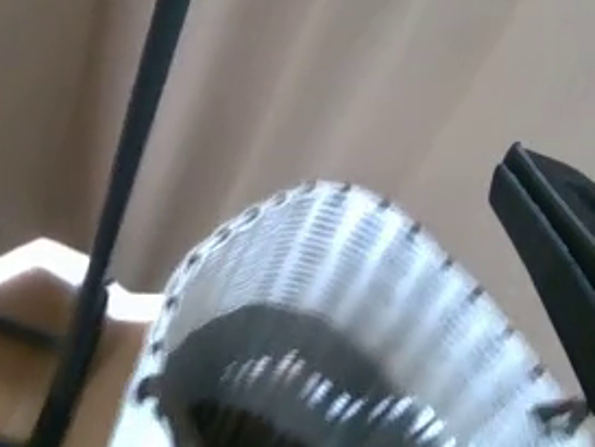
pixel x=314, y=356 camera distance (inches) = 29.8
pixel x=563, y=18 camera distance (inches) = 27.6
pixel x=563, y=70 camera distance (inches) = 29.4
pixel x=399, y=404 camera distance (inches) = 28.1
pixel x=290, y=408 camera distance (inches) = 30.7
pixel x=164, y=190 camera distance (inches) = 35.1
